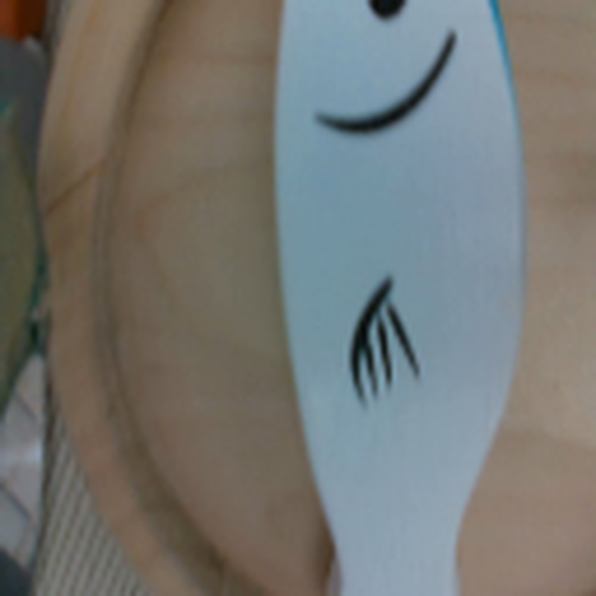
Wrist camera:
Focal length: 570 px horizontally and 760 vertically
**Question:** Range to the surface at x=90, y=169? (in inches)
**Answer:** 3.0in

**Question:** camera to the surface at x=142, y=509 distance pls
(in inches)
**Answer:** 3.7in

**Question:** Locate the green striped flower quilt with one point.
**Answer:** No green striped flower quilt in view

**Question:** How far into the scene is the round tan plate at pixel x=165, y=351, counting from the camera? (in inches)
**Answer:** 3.5in

